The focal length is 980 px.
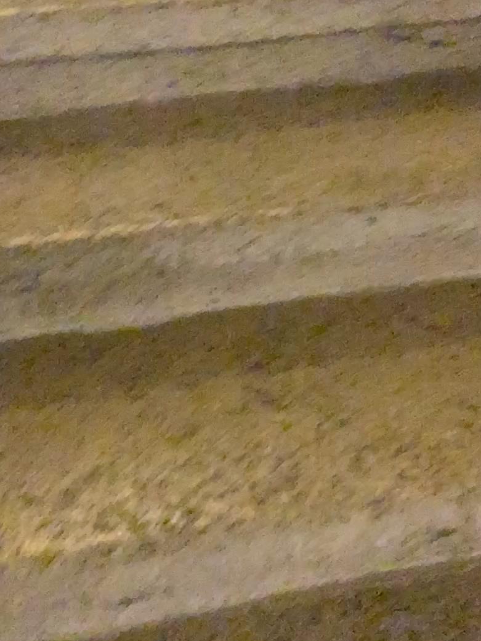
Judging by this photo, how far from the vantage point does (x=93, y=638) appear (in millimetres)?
1031

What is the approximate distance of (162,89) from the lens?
141 cm

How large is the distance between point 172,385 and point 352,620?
1.07 feet

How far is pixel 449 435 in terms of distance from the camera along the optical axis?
105 centimetres

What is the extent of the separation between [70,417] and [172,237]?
0.24 metres

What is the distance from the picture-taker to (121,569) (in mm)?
954

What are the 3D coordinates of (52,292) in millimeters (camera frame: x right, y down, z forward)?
(-225, -33, 1169)

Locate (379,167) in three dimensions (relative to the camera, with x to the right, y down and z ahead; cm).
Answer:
(18, -19, 124)

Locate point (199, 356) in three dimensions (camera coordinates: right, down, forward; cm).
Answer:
(-5, 4, 118)

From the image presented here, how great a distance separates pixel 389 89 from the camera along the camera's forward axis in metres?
1.46

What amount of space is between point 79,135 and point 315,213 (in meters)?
0.38

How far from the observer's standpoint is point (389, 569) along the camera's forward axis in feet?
3.54

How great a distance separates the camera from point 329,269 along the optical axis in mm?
1236

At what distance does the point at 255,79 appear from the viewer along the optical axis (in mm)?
1419

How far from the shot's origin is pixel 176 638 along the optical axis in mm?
1033
